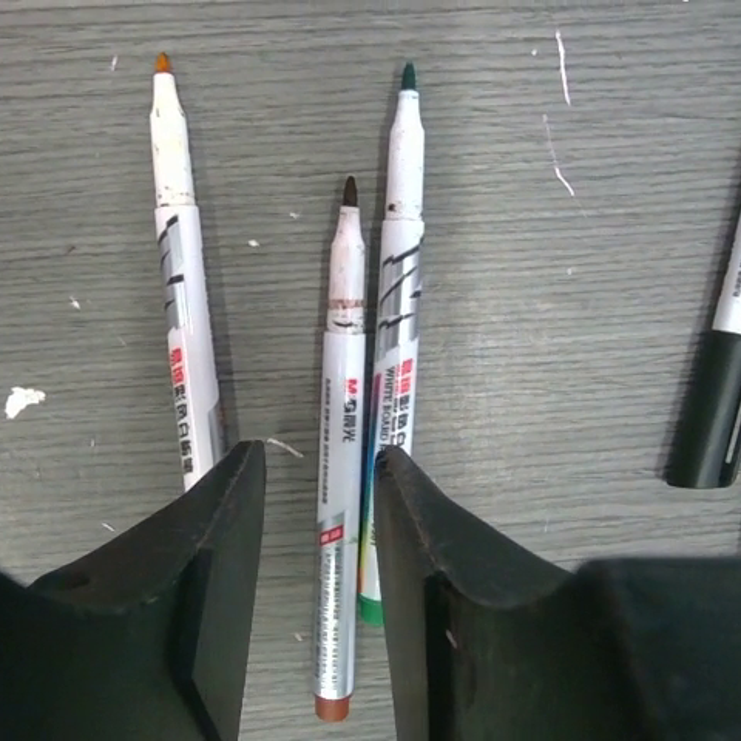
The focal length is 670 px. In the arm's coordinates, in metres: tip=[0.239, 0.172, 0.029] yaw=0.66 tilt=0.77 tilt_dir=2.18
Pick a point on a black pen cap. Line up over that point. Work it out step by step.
Black pen cap: at (706, 440)
Where the gripper would land: (313, 446)
Offset right in the image ≈ 0.097 m
Offset up in the image ≈ 0.002 m
Image right, in the arm's axes = (cos(yaw), sin(yaw)) = (cos(0.66), sin(0.66)) = (0.790, 0.613)
Image up, in the arm's axes = (-sin(yaw), cos(yaw)) = (-0.613, 0.790)
Move = offset right × image right + offset up × image up = 0.097 × (0.790, 0.613) + 0.002 × (-0.613, 0.790) = (0.075, 0.061) m
New position = tip + move = (0.239, 0.172) + (0.075, 0.061) = (0.314, 0.233) m
Length of the move = √(0.075² + 0.061²) = 0.097 m
Already lined up (within 0.02 m)? 0.097 ≥ 0.02, so no
